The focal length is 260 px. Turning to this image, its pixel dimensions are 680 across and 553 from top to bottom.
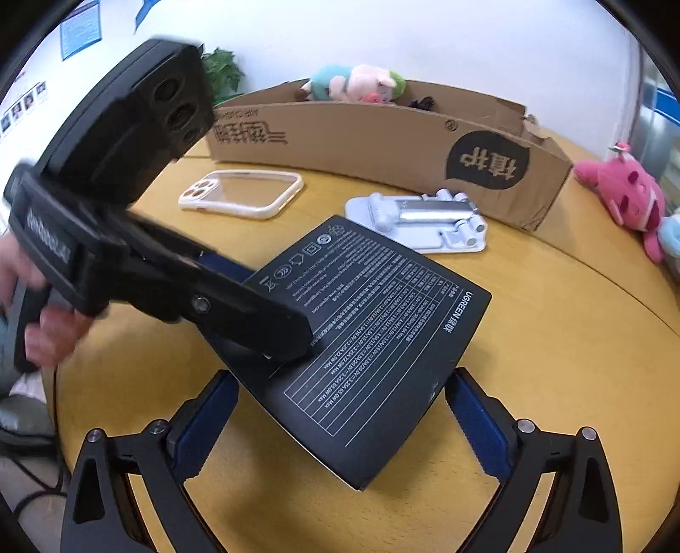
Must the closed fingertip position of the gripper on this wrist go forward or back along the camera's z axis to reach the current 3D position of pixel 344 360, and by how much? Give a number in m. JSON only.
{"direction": "back", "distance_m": 0.035}

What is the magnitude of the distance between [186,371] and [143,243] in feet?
0.341

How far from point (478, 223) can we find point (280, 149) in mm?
226

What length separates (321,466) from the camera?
10.6 centimetres

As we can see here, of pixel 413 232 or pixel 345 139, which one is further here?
pixel 345 139

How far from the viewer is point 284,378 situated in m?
0.092

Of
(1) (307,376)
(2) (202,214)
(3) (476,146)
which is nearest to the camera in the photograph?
(1) (307,376)

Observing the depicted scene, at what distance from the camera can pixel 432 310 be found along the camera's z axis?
0.345 ft

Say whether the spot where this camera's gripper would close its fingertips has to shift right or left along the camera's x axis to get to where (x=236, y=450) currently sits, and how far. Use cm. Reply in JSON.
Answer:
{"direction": "left", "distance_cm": 5.5}

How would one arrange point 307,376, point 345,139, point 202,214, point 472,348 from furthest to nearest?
point 202,214 → point 345,139 → point 472,348 → point 307,376

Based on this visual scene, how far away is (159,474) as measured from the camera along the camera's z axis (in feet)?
0.143

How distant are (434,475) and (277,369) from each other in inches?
3.54

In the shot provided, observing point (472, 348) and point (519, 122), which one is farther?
point (519, 122)

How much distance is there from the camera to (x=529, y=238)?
19.3 centimetres

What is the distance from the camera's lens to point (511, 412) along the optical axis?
0.111 m

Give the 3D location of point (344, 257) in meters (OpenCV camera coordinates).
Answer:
(0.002, -0.018, 0.126)

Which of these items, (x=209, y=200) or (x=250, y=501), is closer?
(x=250, y=501)

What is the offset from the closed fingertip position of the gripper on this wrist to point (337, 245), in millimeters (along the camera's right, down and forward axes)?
(-2, -62, 3)

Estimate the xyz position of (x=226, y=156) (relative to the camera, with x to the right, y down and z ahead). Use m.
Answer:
(-0.162, -0.198, 0.310)

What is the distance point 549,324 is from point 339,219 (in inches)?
6.34

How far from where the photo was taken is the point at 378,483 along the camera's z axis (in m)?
0.098

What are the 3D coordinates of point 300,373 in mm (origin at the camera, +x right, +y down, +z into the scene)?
(-15, 29, 93)

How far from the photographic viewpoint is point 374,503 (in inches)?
3.63

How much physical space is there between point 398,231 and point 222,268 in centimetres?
12.0

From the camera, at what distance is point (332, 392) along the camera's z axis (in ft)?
0.290

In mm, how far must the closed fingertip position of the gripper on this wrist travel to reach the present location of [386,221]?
106

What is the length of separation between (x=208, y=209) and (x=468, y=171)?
10.03 inches
